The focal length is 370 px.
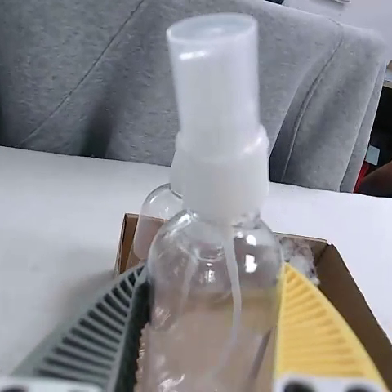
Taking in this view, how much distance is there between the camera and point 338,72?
42.0 centimetres

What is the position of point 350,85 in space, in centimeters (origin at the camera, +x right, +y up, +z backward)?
(17.9, 12.7, -42.9)

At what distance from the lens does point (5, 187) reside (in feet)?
1.179

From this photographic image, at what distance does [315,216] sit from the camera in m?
0.433

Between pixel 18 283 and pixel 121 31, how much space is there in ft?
0.771

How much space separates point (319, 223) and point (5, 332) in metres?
0.327

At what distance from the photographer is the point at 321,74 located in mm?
418

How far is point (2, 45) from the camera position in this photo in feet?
1.121

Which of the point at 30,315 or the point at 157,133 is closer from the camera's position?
the point at 30,315

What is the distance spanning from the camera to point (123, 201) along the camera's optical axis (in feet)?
1.242

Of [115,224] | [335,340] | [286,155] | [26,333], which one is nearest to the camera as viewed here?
[335,340]

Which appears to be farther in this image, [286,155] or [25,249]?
[286,155]

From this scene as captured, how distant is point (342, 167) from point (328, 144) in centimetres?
4.0

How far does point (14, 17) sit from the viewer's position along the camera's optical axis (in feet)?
1.075

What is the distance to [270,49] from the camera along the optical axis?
38.1 cm

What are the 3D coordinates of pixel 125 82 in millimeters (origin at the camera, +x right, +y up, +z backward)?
(-71, 115, -374)

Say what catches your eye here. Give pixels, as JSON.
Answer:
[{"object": "spray-capped clear plastic bottle", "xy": [211, 319]}]

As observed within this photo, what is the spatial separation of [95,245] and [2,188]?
11.9 centimetres
